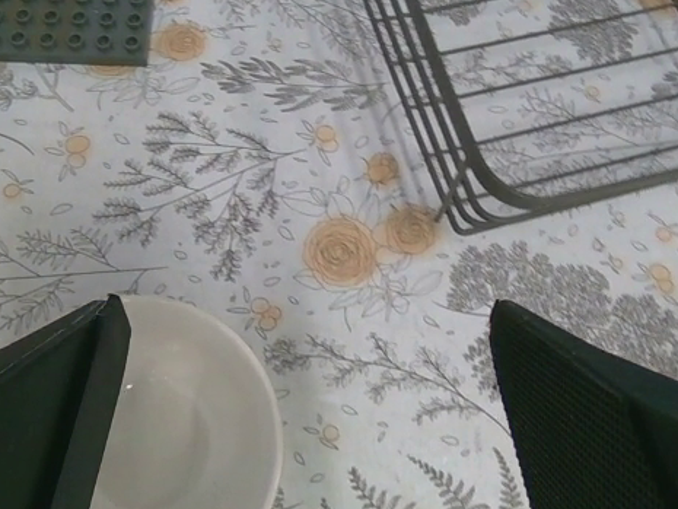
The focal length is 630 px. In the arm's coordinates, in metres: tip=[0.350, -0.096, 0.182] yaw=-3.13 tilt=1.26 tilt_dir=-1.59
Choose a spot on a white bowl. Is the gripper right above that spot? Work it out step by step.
White bowl: pixel (188, 480)
Going straight down, the gripper lands at: (279, 396)
Offset right in the image ≈ -0.041 m
Offset up in the image ≈ -0.039 m
Image right, in the arm's axes = (cos(yaw), sin(yaw)) = (cos(-3.13), sin(-3.13)) = (-1.000, -0.012)
Image up, in the arm's axes = (-sin(yaw), cos(yaw)) = (0.012, -1.000)
Move = offset right · image right + offset up · image up = -0.041 · (-1.000, -0.012) + (-0.039) · (0.012, -1.000) = (0.041, 0.039) m
New position = tip + move = (0.350, -0.096) + (0.041, 0.039) = (0.391, -0.057) m
Distance to move = √(0.041² + 0.039²) = 0.057 m
Lined up (within 0.02 m)? 0.057 ≥ 0.02, so no
